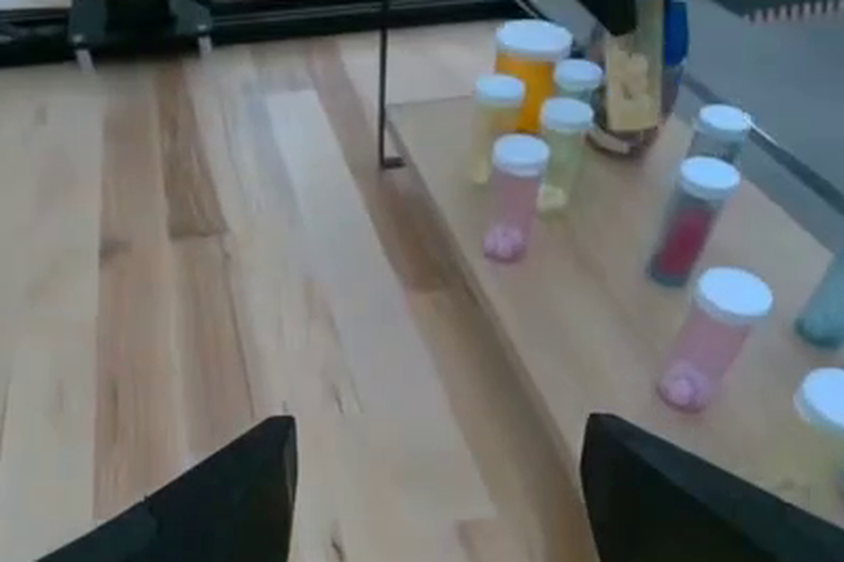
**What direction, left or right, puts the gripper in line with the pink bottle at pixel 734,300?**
right

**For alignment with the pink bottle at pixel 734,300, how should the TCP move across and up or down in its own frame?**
right: 12.2 cm; down: 2.3 cm

